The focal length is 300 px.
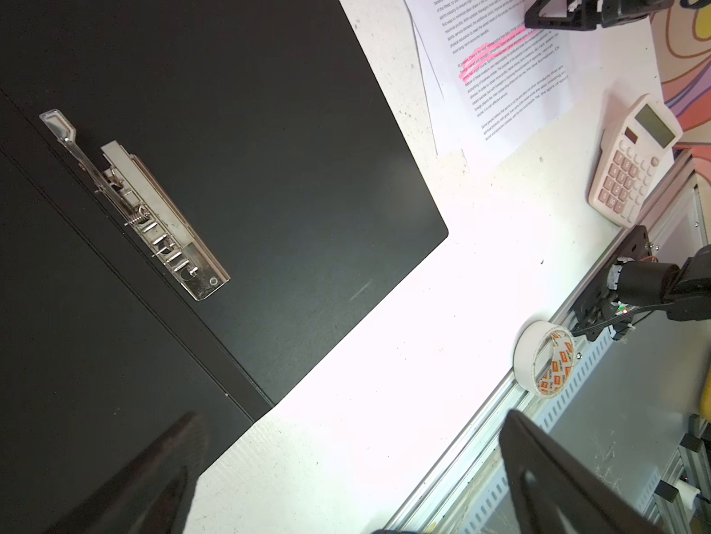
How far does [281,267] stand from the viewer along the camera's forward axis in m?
0.246

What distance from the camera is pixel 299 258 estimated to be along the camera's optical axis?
0.829 feet

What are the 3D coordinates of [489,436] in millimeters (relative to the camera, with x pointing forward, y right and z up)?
(384, 168, -200)

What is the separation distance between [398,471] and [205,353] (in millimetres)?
236

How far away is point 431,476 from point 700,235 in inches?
27.32

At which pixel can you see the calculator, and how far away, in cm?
(635,157), 43.1 cm

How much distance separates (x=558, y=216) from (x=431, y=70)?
0.833ft

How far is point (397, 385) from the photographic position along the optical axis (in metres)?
0.314

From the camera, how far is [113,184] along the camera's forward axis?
188 mm

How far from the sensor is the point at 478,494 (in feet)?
1.253

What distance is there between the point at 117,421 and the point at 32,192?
0.493 feet

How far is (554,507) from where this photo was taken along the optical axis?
7.8cm

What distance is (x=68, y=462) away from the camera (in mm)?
196

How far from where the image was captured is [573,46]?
0.387m

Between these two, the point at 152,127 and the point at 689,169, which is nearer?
the point at 152,127

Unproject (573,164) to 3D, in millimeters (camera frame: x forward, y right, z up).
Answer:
(409, 294, 129)

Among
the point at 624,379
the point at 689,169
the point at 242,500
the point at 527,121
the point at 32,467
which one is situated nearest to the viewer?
the point at 32,467

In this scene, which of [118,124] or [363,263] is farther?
[363,263]
